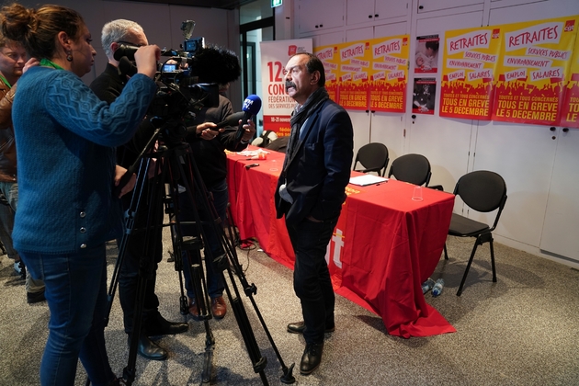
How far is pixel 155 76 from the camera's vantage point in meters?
1.31

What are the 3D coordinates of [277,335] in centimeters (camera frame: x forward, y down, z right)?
(221, 83, -7)

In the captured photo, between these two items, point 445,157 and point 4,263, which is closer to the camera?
point 4,263

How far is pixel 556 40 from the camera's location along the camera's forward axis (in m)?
3.05

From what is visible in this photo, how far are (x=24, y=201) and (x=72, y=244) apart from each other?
195 mm

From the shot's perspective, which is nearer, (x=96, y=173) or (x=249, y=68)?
(x=96, y=173)

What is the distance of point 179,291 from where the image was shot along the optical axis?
2758mm

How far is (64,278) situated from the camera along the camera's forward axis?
1197 millimetres

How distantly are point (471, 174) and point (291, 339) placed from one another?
2022mm

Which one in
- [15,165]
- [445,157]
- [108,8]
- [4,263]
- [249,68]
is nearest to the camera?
[15,165]

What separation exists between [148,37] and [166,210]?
209 inches

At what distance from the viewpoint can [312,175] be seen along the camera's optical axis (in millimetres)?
1782

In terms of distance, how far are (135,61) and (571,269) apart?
3553 mm

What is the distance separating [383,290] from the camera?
7.41 feet

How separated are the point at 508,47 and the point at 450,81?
1.98 feet

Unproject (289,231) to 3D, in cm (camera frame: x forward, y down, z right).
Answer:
(198, 20, 0)

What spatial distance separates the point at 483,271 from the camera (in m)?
3.06

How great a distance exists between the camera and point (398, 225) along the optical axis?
2.16m

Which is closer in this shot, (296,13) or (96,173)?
(96,173)

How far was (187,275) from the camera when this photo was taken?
2.35 metres

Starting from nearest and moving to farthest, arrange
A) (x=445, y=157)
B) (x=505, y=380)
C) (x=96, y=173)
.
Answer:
(x=96, y=173) → (x=505, y=380) → (x=445, y=157)

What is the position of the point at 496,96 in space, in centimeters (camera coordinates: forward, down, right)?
(352, -90, 191)

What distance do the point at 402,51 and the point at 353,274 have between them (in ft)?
9.38
